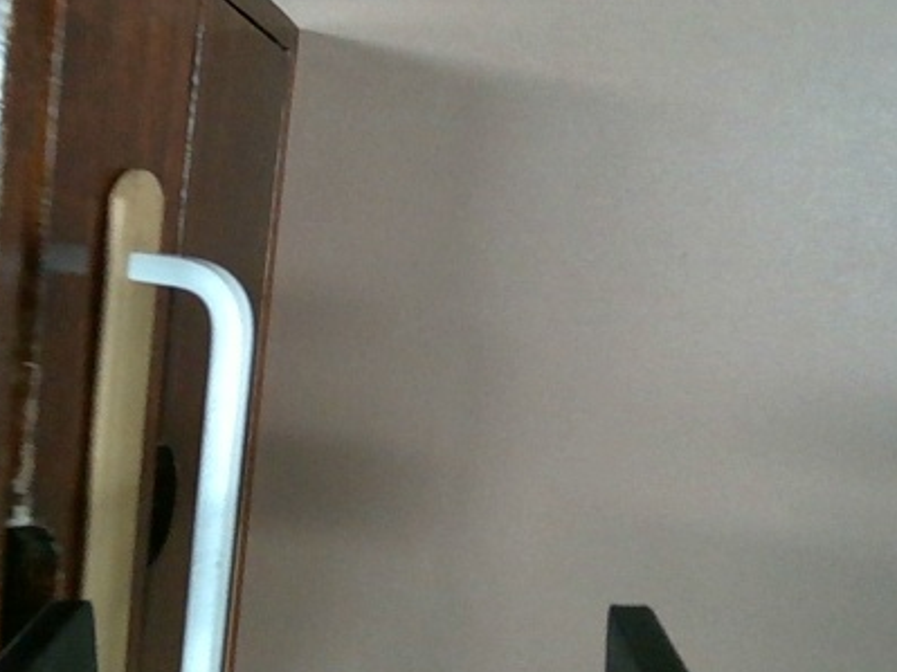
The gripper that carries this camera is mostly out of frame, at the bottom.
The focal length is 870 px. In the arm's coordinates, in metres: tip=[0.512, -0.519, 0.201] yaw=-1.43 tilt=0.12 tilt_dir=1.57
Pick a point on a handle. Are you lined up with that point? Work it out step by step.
Handle: at (214, 518)
Where the gripper would land: (440, 433)
Error right in the image ≈ -0.045 m
Error up in the image ≈ 0.008 m, after correcting for the viewing angle (in raw pixels, the point is below the landing spot)
Image right, in the arm's axes = (cos(yaw), sin(yaw)) = (cos(-1.43), sin(-1.43)) = (0.140, -0.990)
Image up, in the arm's axes = (-sin(yaw), cos(yaw)) = (0.990, 0.140)
Move = error right * image right + error up * image up = -0.045 * (0.140, -0.990) + 0.008 * (0.990, 0.140) = (0.002, 0.046) m
Target = tip + move = (0.512, -0.519) + (0.002, 0.046) = (0.514, -0.473) m
Distance to move = sqrt(0.002^2 + 0.046^2) = 0.046 m
Lined up (within 0.02 m)? 0.046 >= 0.02, so no
